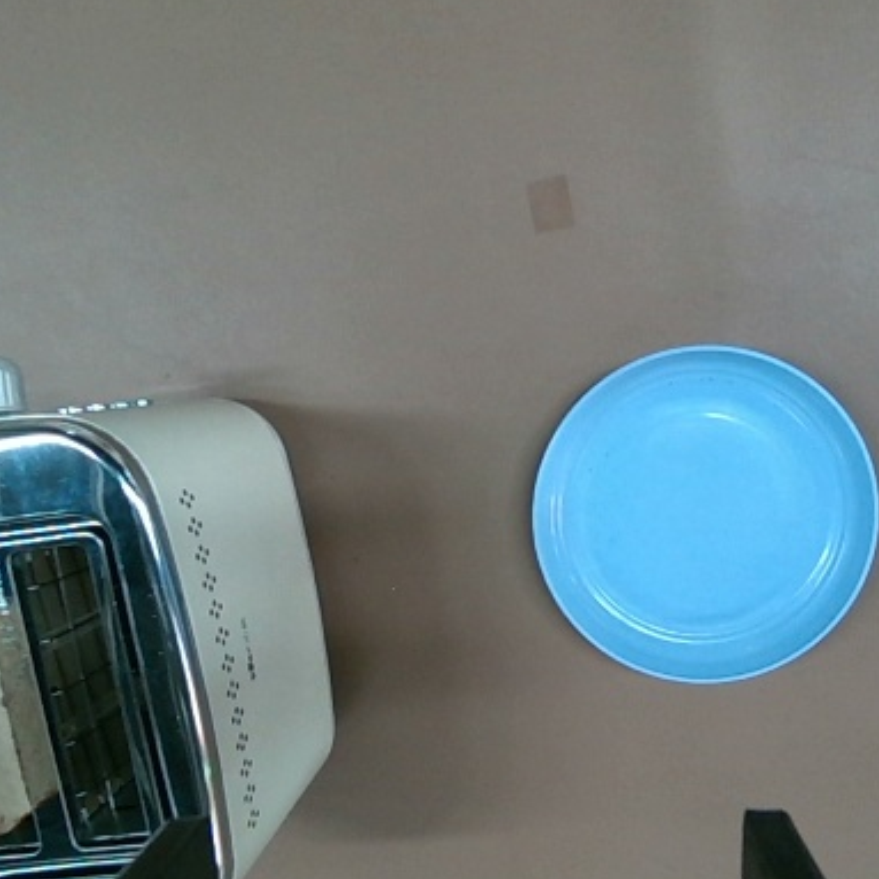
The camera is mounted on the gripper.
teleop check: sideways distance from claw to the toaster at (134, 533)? I'd say 6.4 inches to the left.
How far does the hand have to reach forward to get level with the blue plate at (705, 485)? The blue plate at (705, 485) is 14.4 inches ahead.
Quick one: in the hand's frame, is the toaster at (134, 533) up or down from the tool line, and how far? The gripper should go 1.1 inches up.
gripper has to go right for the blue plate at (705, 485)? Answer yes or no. Yes.
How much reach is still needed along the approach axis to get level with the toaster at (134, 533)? 8.3 inches along the approach axis.
